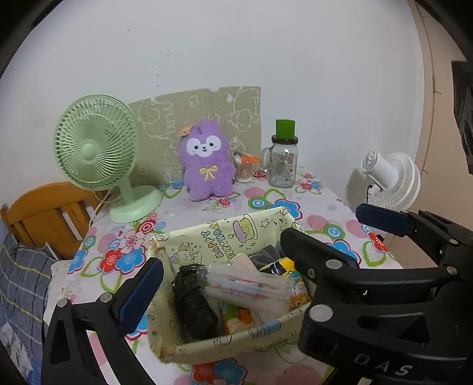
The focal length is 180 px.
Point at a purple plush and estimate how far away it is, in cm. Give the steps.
Pixel: (207, 166)
Opposite edges: (181, 164), (228, 155)
Apparent span = √((228 − 181)² + (164 − 155)²) = 48 px
True span ≈ 12.9 cm
Distance = focal length × true span ÷ apparent span = 180 × 12.9 ÷ 48 = 48.4 cm
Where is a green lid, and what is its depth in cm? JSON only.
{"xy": [285, 130], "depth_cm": 42.1}
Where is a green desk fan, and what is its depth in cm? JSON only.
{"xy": [95, 145], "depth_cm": 25.2}
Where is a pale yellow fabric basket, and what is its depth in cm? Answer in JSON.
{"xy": [225, 234], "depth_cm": 24.9}
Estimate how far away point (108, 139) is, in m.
0.266
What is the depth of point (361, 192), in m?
0.798
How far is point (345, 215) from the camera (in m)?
0.391
